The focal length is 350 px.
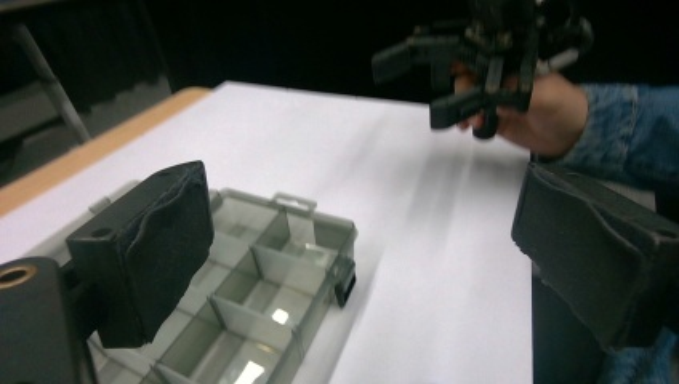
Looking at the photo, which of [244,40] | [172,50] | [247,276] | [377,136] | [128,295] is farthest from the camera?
[172,50]

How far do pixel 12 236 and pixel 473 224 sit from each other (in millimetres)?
450

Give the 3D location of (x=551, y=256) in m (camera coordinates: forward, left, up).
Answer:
(0.079, -0.048, -0.015)

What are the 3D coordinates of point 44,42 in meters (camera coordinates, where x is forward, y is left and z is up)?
(1.834, 1.570, 0.797)

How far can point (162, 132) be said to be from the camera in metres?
0.502

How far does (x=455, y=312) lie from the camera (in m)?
0.256

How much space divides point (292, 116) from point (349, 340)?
36.7 centimetres

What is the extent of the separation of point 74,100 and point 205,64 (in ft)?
3.915

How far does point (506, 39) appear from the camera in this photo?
0.935ft

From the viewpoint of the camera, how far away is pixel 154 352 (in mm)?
240

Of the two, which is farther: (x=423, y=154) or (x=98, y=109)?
(x=98, y=109)

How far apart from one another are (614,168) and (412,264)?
8.75 inches

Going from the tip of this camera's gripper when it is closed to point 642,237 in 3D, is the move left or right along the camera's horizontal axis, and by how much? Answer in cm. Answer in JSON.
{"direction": "right", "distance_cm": 4.8}

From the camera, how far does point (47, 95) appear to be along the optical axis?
1509 millimetres

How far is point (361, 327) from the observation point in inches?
9.87

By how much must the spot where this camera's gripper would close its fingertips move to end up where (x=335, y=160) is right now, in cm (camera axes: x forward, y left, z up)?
(31.6, 1.0, 3.4)

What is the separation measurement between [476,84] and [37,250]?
1.364ft

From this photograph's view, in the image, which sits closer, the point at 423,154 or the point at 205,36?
the point at 423,154

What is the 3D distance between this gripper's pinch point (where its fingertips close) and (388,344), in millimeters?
174

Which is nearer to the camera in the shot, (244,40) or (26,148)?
(244,40)

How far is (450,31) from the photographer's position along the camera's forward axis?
1.083 feet

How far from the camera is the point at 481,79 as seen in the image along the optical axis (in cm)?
29.0

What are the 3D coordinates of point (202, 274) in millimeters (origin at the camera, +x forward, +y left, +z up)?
(293, 116, -69)

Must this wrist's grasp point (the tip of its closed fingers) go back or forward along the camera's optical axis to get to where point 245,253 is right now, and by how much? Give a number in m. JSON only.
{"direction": "forward", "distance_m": 0.151}

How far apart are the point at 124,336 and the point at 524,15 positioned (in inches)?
12.86

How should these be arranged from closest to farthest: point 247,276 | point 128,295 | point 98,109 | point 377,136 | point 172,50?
point 128,295 < point 247,276 < point 377,136 < point 172,50 < point 98,109

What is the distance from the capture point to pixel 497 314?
0.831ft
